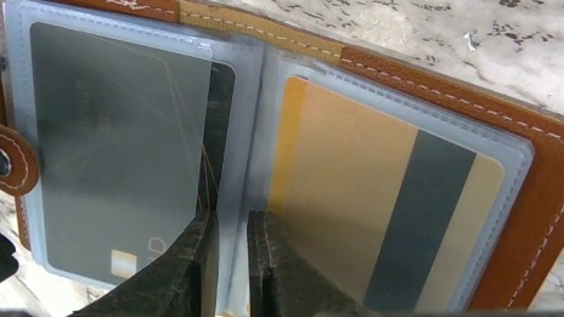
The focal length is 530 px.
- the card holder near (562, 176) lateral offset: 0.064 m right
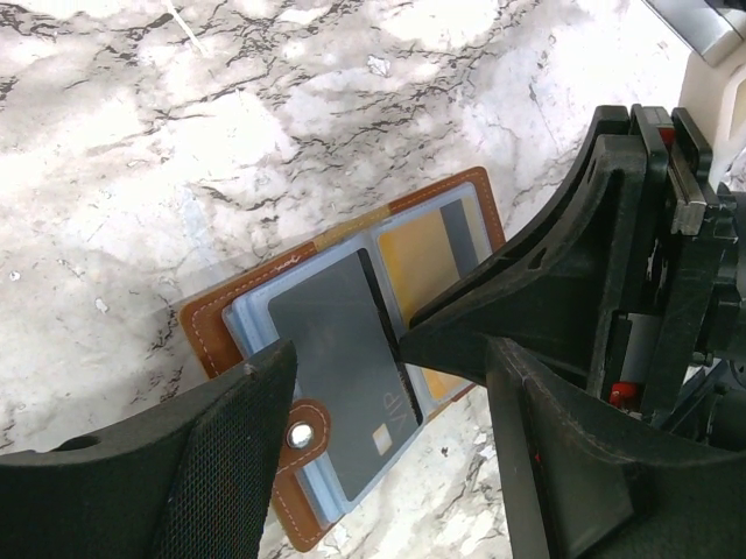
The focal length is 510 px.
- the card holder near (401, 221) lateral offset: 0.002 m right
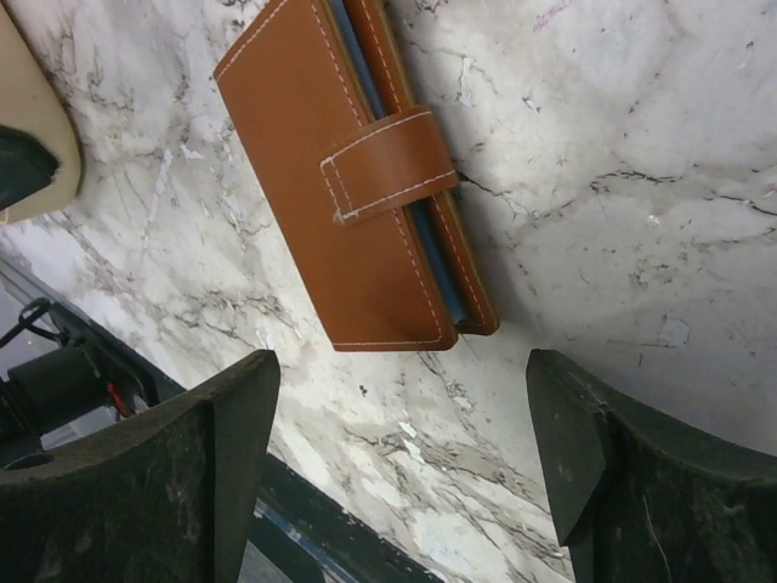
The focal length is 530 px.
- the card holder near (347, 164) lateral offset: 0.014 m left
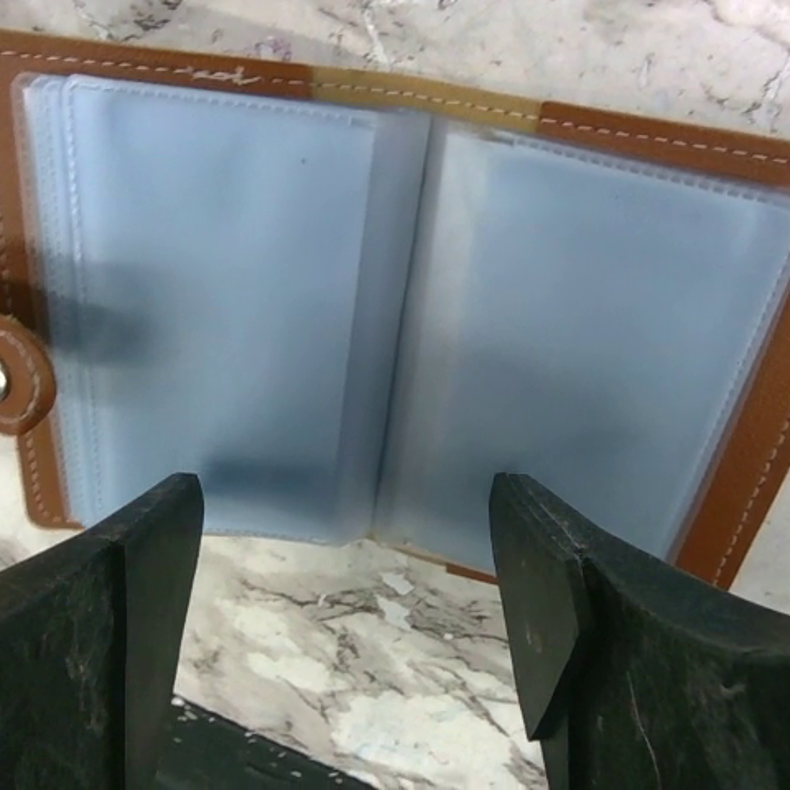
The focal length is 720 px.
- the card holder near (367, 288) lateral offset: 0.005 m right
